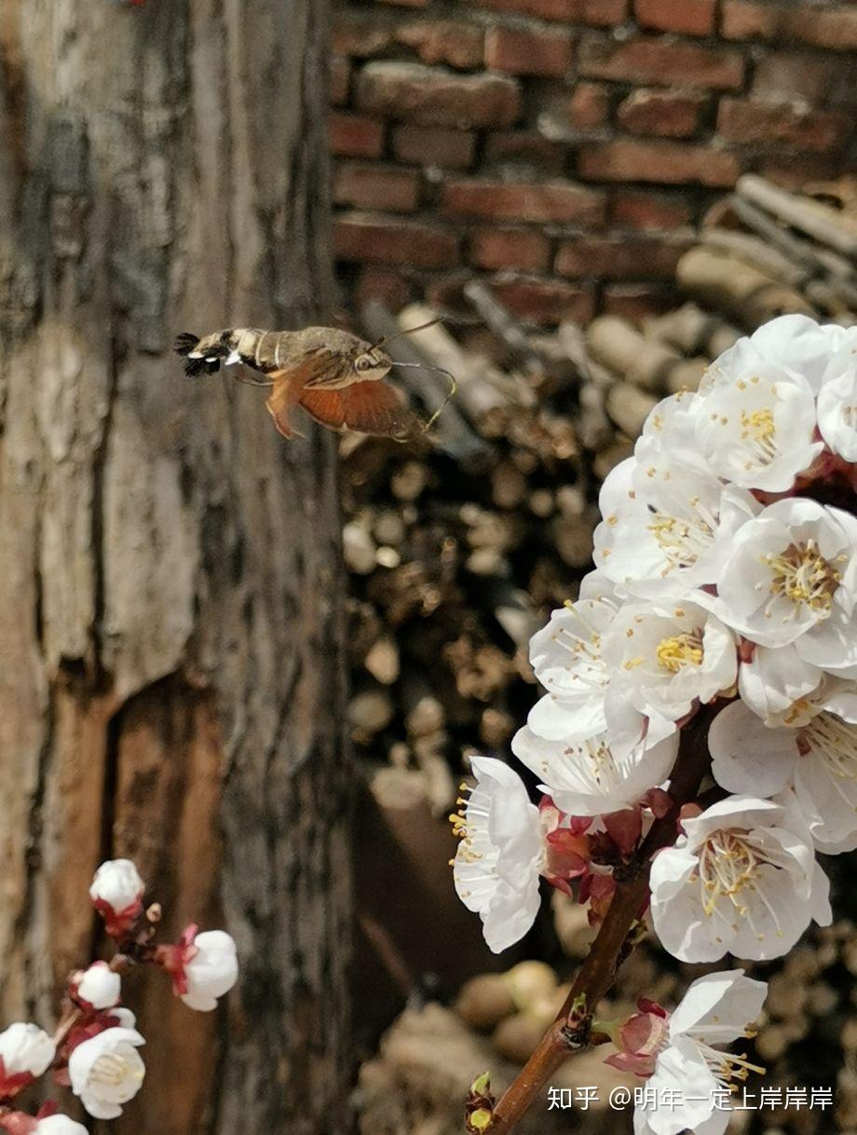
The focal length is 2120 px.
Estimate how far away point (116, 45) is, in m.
1.900
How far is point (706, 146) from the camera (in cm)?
309.0
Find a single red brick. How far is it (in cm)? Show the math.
Location: (659, 62)
Edge pixels: (579, 55), (742, 71)
Apparent span = sqrt((742 - 579)^2 + (71 - 55)^2) = 164 px
Real span: about 23.5 cm
Distance = focal length * real span / apparent span = 2120 * 23.5 / 164 = 303.8 cm
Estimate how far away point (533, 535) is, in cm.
275.5
